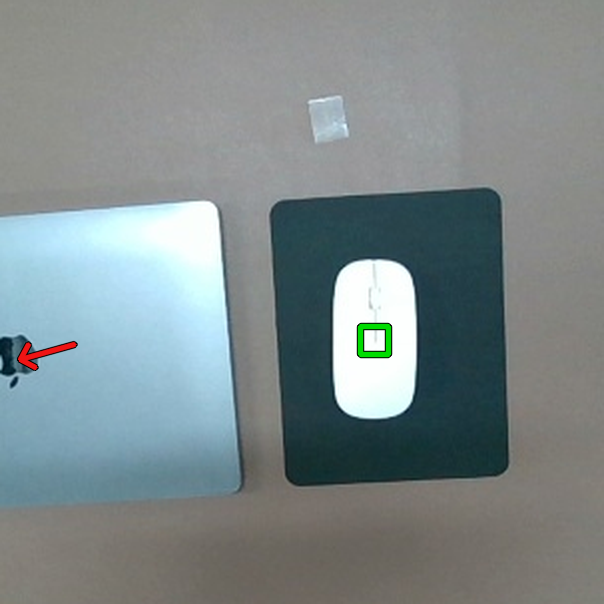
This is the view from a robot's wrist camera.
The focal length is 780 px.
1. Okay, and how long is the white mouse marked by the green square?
11.5 cm
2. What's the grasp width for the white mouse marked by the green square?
5.8 cm
